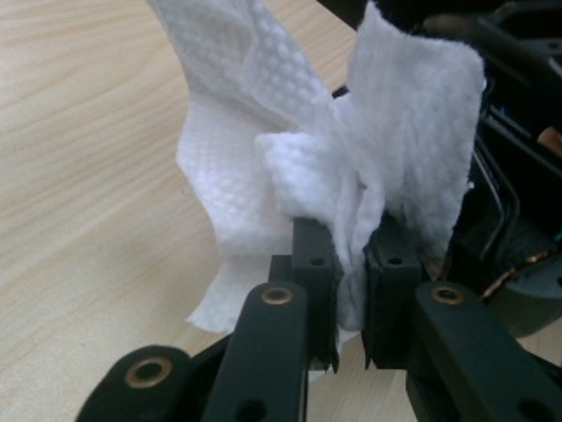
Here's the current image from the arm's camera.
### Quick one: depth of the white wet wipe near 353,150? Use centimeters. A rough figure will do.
10

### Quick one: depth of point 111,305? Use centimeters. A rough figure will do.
16

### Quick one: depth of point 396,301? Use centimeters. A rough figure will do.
7

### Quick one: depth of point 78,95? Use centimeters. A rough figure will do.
21

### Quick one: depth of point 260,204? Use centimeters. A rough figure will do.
11

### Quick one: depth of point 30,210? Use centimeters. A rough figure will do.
17

